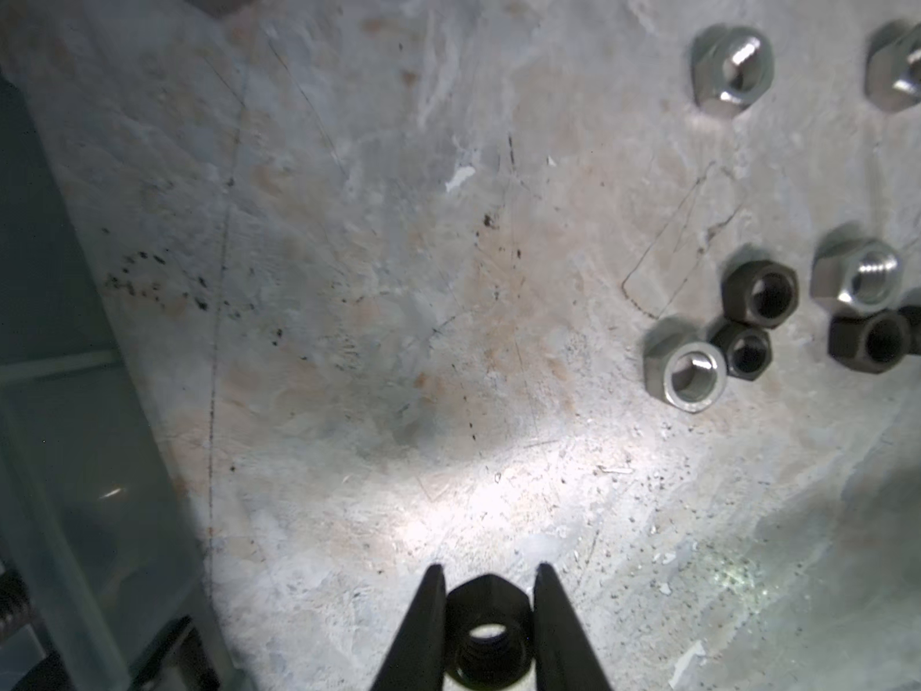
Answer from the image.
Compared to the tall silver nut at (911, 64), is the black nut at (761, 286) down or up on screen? down
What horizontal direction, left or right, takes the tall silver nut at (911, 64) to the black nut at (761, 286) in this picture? left
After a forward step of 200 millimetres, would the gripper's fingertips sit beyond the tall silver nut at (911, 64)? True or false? true
